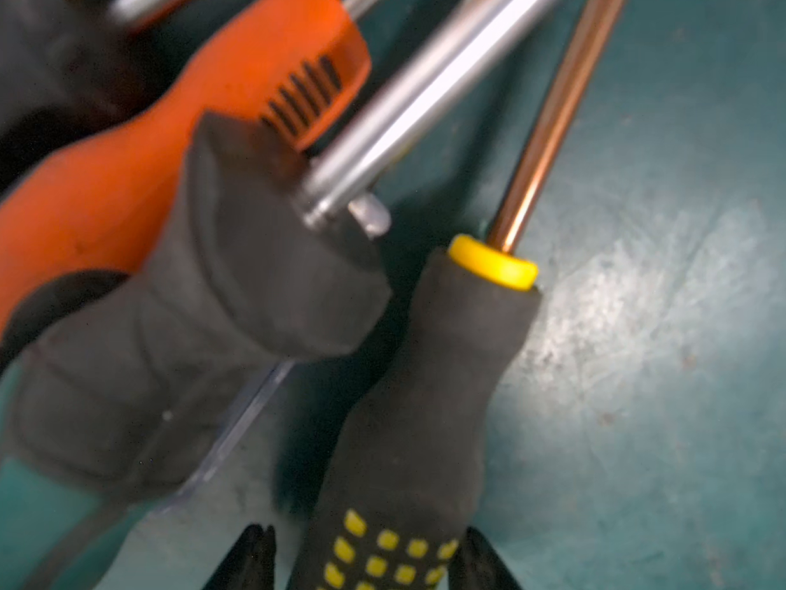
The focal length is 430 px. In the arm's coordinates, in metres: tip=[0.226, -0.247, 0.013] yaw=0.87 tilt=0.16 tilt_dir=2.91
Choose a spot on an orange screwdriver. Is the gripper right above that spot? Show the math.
Orange screwdriver: pixel (62, 241)
Spot straight below the gripper: (365, 556)
Gap right in the picture ~ -0.040 m
Gap up in the picture ~ 0.069 m
Picture right, in the arm's axes = (cos(yaw), sin(yaw)) = (cos(0.87), sin(0.87)) = (0.645, 0.764)
Picture up, in the arm's axes = (-sin(yaw), cos(yaw)) = (-0.764, 0.645)
Move = gap right * picture right + gap up * picture up = -0.040 * (0.645, 0.764) + 0.069 * (-0.764, 0.645) = (-0.079, 0.014) m
Goal = tip + move = (0.226, -0.247) + (-0.079, 0.014) = (0.147, -0.233) m
Distance to move = sqrt((-0.079)**2 + 0.014**2) = 0.080 m
Lined up (within 0.02 m)? 0.080 >= 0.02, so no
